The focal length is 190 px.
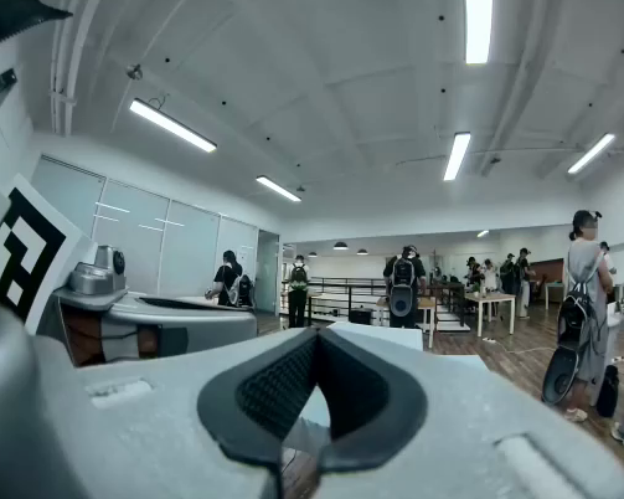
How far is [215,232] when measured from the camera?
142.09 inches

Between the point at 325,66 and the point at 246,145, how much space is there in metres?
2.133

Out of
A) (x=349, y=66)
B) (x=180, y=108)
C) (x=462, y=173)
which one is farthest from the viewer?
(x=462, y=173)

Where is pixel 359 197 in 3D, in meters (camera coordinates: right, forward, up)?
(1.211, 4.587, 1.315)

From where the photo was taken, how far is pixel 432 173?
3.642 meters

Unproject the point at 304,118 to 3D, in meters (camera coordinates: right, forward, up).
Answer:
(-0.136, 2.670, 2.159)

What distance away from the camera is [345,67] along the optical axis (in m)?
1.705

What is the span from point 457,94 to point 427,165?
1851 millimetres

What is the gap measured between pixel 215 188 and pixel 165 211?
1211mm

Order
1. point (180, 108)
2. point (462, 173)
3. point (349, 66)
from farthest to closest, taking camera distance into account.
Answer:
point (462, 173) > point (180, 108) > point (349, 66)

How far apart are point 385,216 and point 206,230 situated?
396.5cm

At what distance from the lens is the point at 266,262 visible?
17.053ft

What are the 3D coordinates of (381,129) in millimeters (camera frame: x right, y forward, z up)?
(1201, 2740, 2061)

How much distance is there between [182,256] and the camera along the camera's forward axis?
3.004 m

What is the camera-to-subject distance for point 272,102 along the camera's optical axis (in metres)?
2.335

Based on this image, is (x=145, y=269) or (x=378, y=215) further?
(x=378, y=215)

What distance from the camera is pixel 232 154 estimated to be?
348.6 centimetres

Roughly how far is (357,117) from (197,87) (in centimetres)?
251.9

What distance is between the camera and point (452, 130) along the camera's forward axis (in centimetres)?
233.1

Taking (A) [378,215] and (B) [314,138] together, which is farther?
(A) [378,215]

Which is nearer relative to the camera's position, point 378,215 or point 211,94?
point 211,94

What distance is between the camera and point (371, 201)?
14.570ft

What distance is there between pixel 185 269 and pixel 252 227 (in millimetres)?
1910
